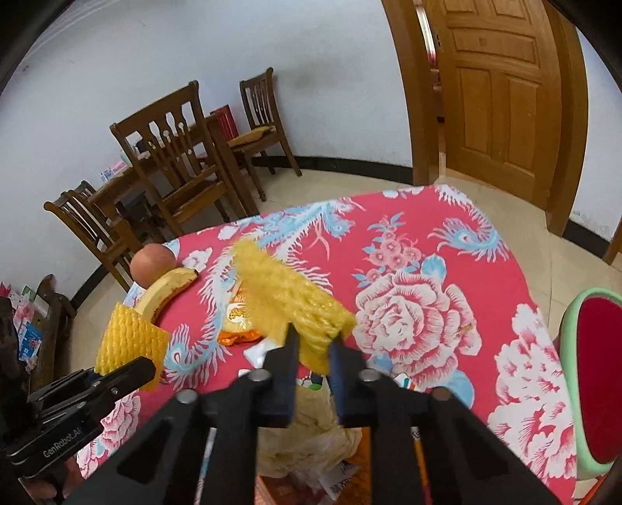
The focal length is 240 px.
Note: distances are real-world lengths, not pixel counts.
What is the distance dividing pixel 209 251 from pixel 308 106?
152.1cm

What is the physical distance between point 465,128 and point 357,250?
148.8 cm

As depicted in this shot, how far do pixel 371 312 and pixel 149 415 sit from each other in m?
0.254

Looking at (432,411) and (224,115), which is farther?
(224,115)

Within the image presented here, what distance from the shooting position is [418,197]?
0.309 meters

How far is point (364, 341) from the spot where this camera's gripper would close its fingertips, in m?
0.076

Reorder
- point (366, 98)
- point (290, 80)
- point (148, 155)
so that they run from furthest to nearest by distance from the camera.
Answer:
point (290, 80), point (366, 98), point (148, 155)

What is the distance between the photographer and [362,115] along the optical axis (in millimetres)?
1208

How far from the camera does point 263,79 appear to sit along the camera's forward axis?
1.277 metres

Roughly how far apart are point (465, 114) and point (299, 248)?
1.504 meters

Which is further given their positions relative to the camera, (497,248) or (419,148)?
(419,148)

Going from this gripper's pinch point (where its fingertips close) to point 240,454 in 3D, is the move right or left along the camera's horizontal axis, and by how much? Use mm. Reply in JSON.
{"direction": "left", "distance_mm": 18}

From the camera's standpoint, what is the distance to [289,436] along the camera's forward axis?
9.0cm

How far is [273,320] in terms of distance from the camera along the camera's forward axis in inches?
5.28

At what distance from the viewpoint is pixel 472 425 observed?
46mm

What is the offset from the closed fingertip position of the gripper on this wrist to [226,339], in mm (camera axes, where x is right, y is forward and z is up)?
(-83, 83, -30)

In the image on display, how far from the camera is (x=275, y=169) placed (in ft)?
6.793

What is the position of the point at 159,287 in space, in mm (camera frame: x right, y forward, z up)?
(-200, 267, -22)

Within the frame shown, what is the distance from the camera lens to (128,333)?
0.130 metres

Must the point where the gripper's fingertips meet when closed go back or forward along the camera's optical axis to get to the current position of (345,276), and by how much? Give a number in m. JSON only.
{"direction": "forward", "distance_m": 0.115}

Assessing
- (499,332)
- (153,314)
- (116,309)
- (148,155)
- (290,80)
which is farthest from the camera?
(290,80)

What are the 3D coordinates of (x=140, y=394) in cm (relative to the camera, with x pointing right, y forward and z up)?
(-19.5, 19.3, -14.3)

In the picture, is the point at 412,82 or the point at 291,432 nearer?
the point at 291,432

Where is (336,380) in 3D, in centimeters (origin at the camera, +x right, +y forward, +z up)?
(0.9, 7.8, -3.9)

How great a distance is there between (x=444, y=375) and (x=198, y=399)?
6.52 inches

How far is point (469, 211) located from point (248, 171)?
1.517m

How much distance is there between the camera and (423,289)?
207mm
